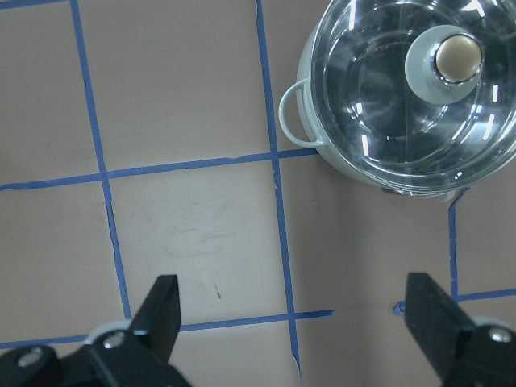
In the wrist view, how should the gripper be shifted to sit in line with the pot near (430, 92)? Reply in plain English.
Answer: Jog 13.3 centimeters right and 8.9 centimeters up.
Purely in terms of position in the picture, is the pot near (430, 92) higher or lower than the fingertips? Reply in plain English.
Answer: In the picture, the pot near (430, 92) appears higher than the fingertips.
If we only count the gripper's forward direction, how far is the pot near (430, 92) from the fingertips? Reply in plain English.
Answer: Still 20.4 centimeters.
